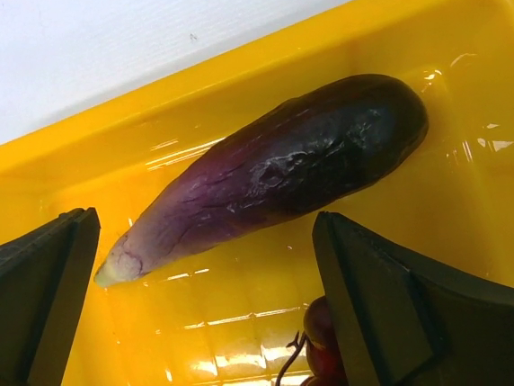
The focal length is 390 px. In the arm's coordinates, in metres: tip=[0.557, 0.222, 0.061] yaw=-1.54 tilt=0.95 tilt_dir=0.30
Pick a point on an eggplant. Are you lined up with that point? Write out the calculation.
Eggplant: at (325, 145)
Where the gripper would land, going straight down: (210, 216)
Gap right in the picture ≈ 0.045 m
Gap up in the picture ≈ 0.027 m
Picture right, in the arm's axes = (cos(yaw), sin(yaw)) = (cos(-1.54), sin(-1.54)) = (0.031, -1.000)
Picture up, in the arm's axes = (-sin(yaw), cos(yaw)) = (1.000, 0.031)
Move = gap right × picture right + gap up × picture up = 0.045 × (0.031, -1.000) + 0.027 × (1.000, 0.031) = (0.028, -0.044) m
Goal = tip + move = (0.557, 0.222) + (0.028, -0.044) = (0.585, 0.178) m
Distance to move = √(0.028² + (-0.044)²) = 0.052 m
Lined up (within 0.02 m)? 0.052 ≥ 0.02, so no
